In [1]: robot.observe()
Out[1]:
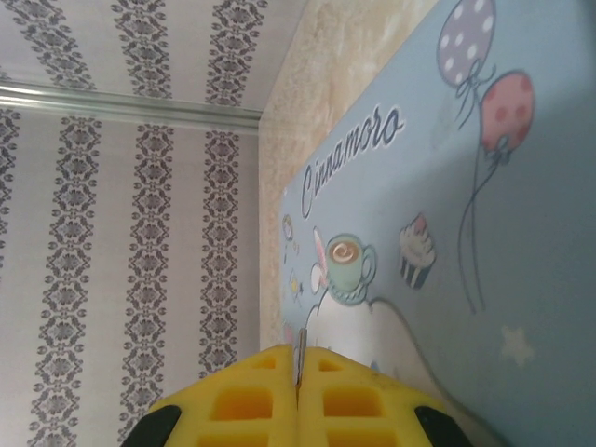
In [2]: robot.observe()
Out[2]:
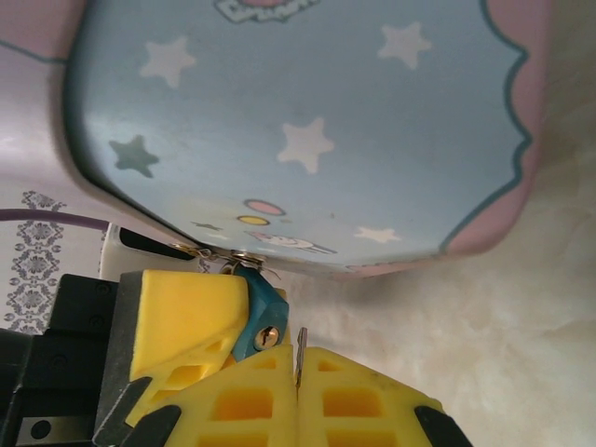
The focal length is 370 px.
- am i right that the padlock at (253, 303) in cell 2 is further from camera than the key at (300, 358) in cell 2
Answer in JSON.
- {"value": true}
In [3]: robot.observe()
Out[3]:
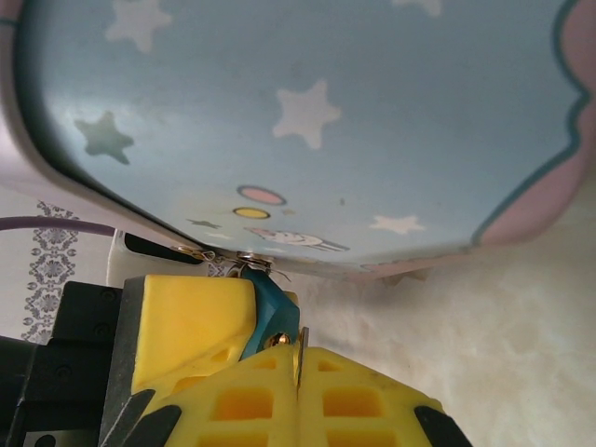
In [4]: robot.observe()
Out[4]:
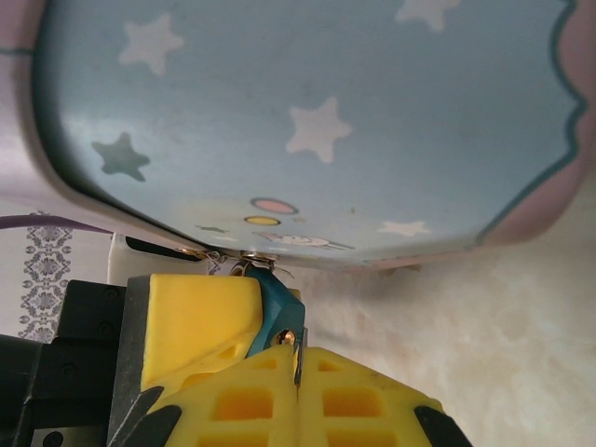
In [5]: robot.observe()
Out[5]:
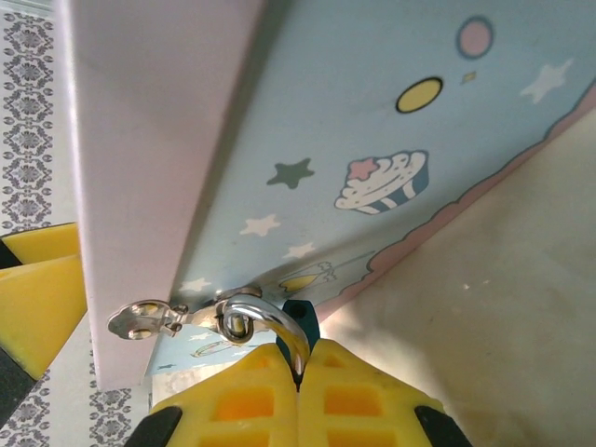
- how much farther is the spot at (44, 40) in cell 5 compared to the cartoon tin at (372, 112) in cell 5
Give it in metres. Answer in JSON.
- {"value_m": 0.598}
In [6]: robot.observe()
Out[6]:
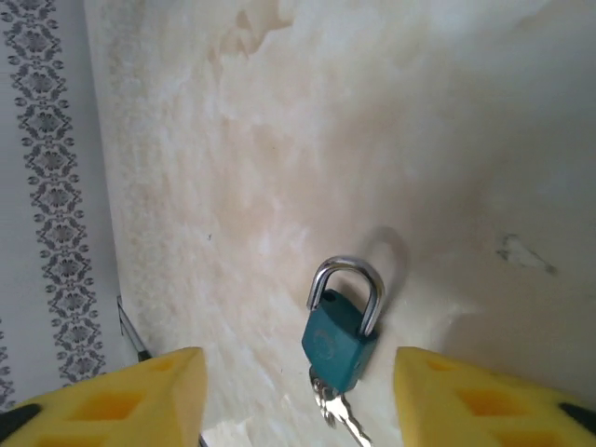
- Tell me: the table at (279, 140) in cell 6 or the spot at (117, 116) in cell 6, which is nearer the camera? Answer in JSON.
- {"value": "table at (279, 140) in cell 6"}
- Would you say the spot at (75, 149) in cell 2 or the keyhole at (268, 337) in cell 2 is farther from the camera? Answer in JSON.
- {"value": "keyhole at (268, 337) in cell 2"}
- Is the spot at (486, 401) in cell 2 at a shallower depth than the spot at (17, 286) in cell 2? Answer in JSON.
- {"value": true}
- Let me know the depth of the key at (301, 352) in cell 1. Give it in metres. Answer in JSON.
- {"value_m": 0.087}
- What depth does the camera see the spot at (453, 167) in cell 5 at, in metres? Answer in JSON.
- {"value_m": 0.066}
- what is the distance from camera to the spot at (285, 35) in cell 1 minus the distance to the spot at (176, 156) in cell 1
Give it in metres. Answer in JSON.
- {"value_m": -0.200}
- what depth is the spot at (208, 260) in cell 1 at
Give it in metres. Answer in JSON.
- {"value_m": 0.722}
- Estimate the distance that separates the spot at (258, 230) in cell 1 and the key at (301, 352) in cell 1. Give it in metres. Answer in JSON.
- {"value_m": 0.679}
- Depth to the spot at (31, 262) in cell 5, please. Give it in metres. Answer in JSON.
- {"value_m": 0.213}
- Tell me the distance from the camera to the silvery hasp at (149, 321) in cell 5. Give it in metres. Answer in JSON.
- {"value_m": 0.082}
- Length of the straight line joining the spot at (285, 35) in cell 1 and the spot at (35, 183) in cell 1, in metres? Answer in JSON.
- {"value_m": 0.515}
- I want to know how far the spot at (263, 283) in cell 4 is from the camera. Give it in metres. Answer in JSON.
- {"value_m": 0.114}
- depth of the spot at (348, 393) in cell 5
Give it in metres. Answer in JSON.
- {"value_m": 0.072}
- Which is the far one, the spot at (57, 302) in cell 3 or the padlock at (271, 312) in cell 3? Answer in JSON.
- {"value": "spot at (57, 302) in cell 3"}
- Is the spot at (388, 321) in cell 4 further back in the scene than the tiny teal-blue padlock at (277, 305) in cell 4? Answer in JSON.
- {"value": true}
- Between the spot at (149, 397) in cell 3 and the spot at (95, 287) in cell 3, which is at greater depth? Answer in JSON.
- {"value": "spot at (95, 287) in cell 3"}
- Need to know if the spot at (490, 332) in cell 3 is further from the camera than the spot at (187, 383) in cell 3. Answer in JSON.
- {"value": true}
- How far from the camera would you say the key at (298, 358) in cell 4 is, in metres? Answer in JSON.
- {"value_m": 0.083}
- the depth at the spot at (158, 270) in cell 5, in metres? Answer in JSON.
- {"value_m": 0.071}
